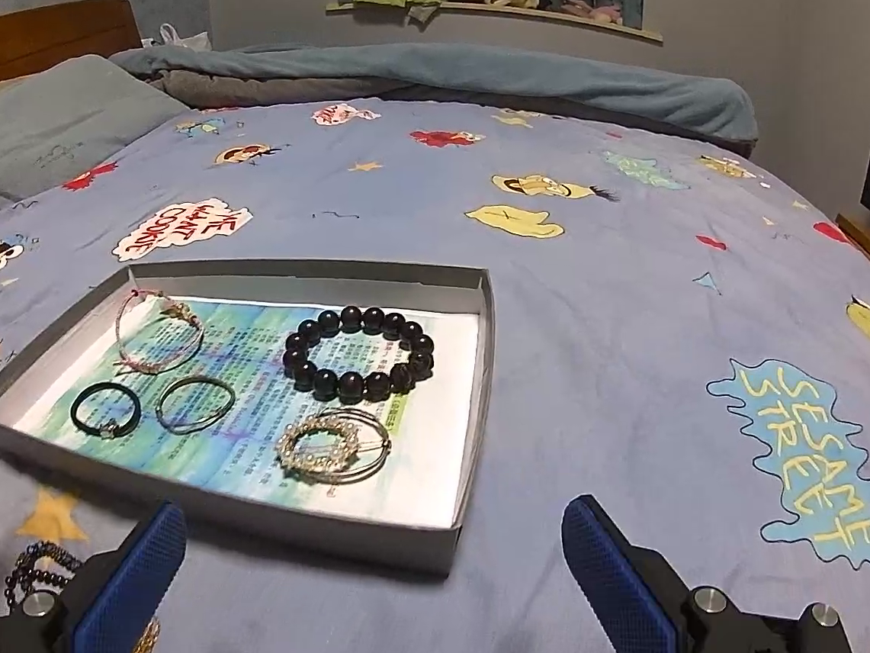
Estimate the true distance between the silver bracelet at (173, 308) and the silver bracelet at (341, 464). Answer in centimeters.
~21.6 cm

